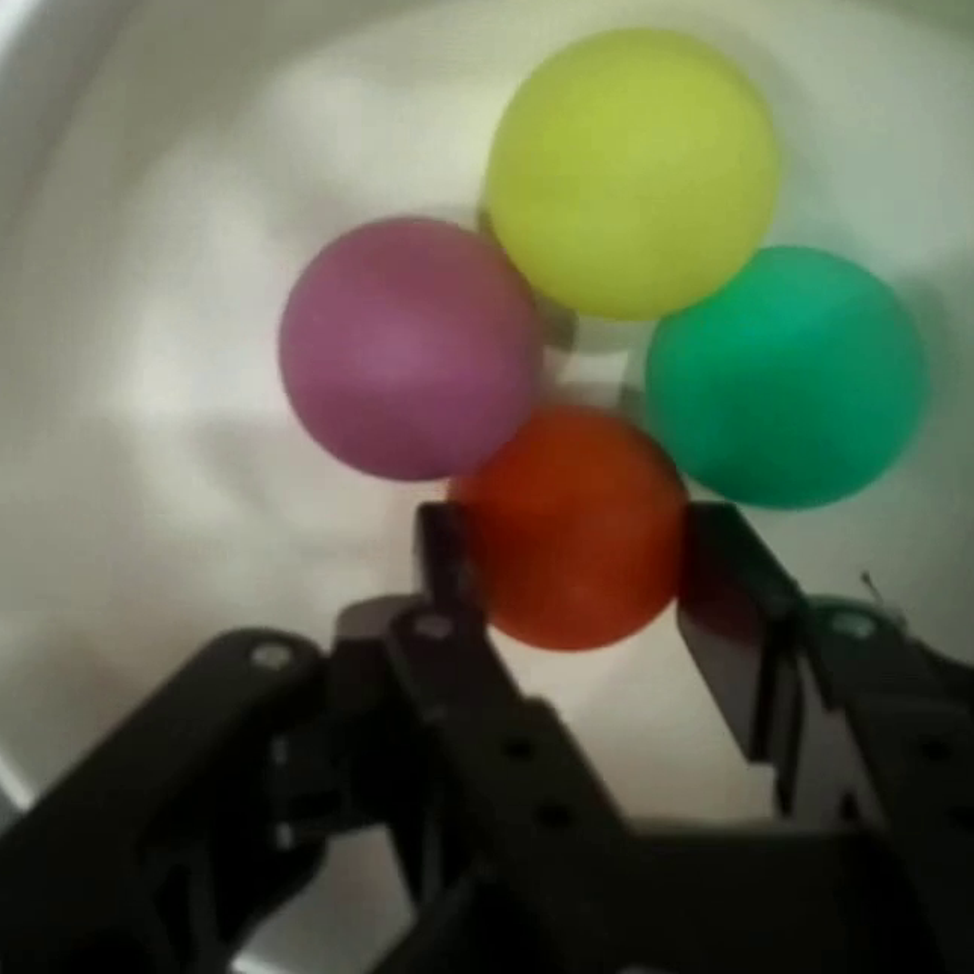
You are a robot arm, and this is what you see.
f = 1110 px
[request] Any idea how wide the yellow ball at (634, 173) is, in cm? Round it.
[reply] 4 centimetres
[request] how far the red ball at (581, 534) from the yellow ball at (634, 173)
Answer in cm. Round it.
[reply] About 5 centimetres, straight-line.
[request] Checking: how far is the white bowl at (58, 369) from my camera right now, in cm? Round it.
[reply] 16 centimetres, roughly.
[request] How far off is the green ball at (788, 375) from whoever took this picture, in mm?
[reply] About 159 millimetres from the camera.
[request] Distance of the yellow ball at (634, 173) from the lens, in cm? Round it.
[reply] Close to 15 centimetres.
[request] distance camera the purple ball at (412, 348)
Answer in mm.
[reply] Roughly 158 millimetres.
